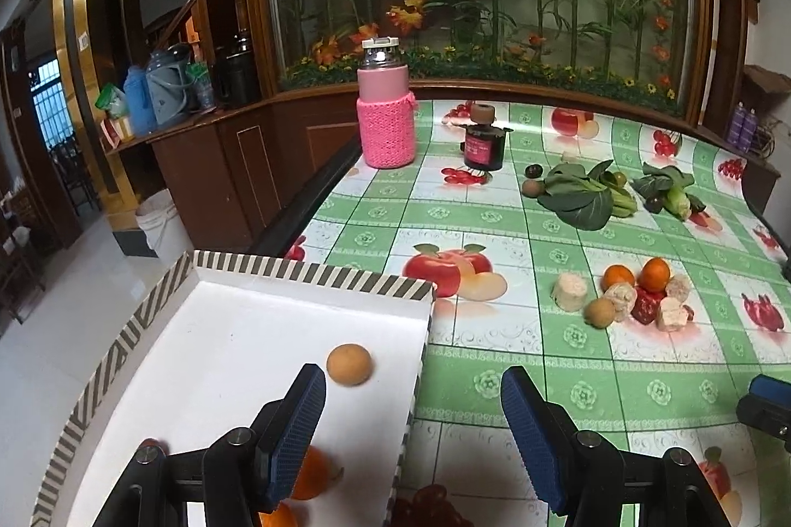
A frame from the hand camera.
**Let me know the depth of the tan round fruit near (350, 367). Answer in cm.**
about 19.6 cm

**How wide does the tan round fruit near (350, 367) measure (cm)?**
about 2.9 cm

